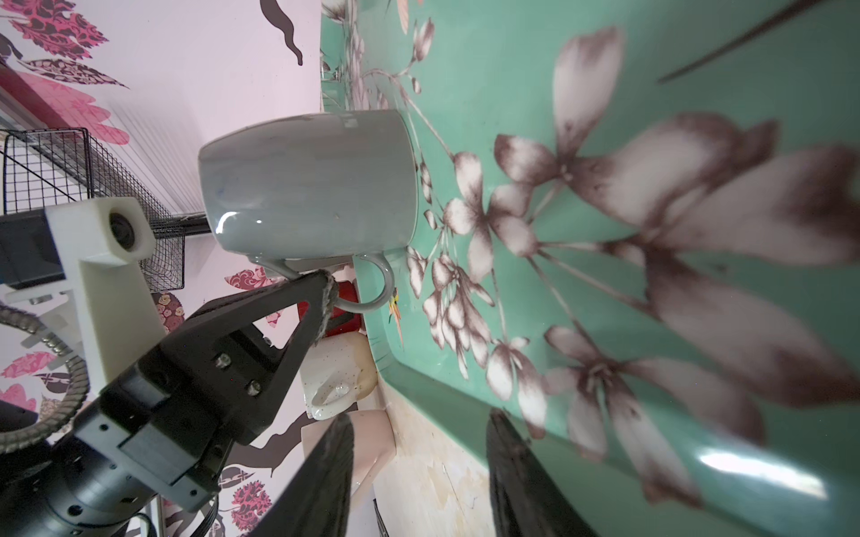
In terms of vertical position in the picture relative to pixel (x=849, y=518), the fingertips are further up.
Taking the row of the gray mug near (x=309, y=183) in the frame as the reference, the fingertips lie below it.
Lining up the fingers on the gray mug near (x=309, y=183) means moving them 55 millimetres to the left and 52 millimetres up.
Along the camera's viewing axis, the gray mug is 148 millimetres out.
